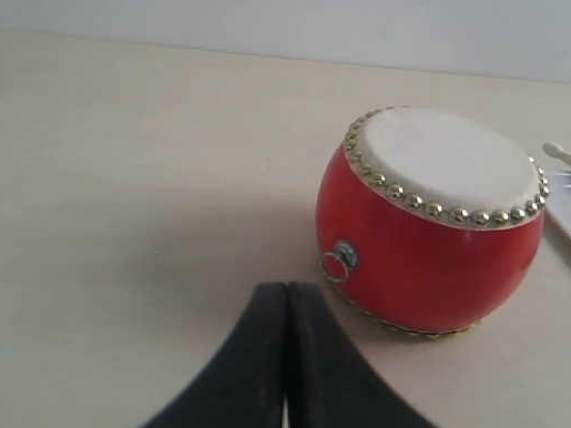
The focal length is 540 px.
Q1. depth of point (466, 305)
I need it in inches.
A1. ~12.3 inches

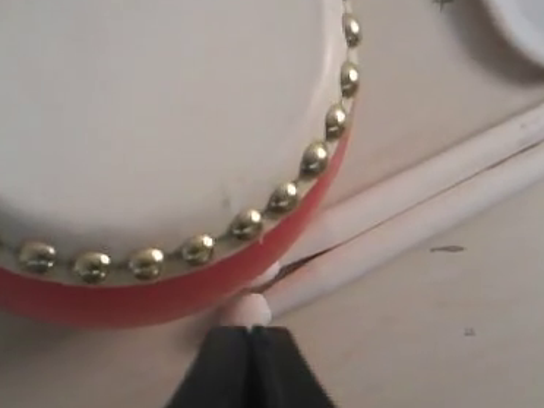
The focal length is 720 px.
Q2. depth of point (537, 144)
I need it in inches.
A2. ~12.0 inches

